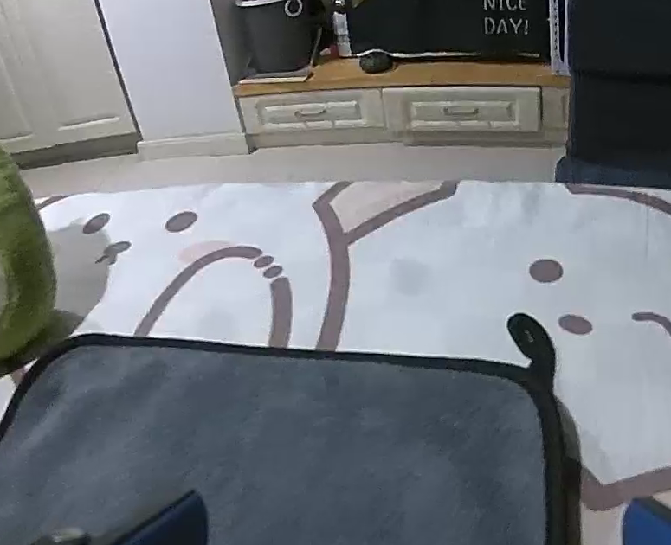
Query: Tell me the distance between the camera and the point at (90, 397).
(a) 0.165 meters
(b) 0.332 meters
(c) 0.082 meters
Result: b
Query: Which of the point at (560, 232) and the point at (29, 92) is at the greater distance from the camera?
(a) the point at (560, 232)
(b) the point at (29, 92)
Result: b
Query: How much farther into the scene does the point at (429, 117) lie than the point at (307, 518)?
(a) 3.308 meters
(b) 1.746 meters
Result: b
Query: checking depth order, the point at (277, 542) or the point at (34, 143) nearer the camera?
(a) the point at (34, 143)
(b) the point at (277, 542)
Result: b
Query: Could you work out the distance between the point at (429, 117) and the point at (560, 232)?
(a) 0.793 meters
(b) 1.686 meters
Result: b
